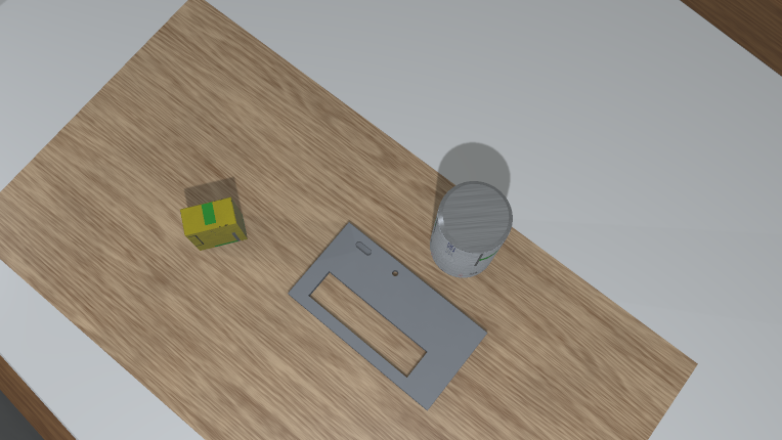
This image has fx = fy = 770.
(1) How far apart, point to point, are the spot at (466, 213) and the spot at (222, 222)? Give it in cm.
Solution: 23.2
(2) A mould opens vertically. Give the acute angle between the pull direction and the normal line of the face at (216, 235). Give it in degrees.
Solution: 90
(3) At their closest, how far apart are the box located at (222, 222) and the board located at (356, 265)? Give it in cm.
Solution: 7.1
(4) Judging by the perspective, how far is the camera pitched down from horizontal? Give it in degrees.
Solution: 75
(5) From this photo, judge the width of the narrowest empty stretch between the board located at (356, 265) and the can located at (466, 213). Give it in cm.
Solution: 2.2
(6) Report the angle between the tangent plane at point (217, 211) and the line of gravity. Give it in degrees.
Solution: 90
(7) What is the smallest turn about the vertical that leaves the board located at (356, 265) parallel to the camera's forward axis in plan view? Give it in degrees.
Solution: 54
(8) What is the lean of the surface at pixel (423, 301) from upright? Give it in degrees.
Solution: 90
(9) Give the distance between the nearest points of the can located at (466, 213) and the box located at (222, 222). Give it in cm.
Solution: 18.8
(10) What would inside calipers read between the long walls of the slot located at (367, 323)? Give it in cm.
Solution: 3.2
